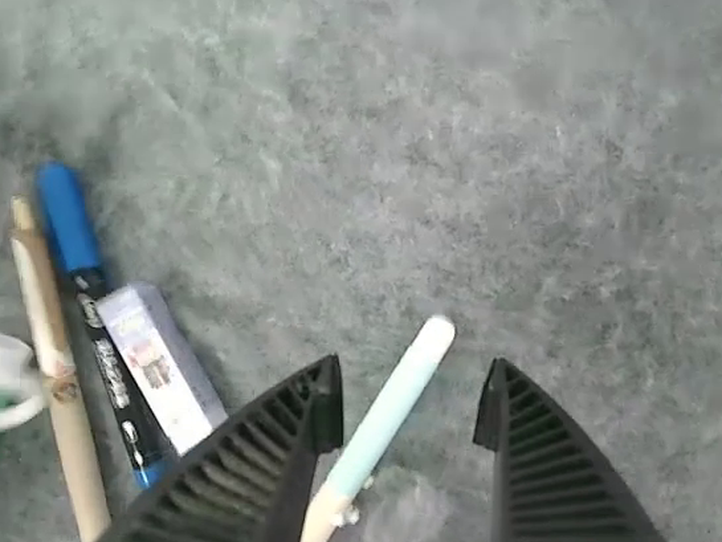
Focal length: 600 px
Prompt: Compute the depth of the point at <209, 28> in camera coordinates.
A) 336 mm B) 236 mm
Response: B

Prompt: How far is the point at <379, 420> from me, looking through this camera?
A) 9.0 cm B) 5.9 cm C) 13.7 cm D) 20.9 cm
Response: D

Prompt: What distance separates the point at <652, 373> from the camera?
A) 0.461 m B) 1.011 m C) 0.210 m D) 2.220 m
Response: C

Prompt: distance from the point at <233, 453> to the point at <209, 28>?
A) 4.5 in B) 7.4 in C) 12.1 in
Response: B

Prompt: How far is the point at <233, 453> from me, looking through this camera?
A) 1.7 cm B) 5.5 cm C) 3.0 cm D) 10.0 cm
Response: D

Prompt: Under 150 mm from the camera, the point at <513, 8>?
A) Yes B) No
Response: B

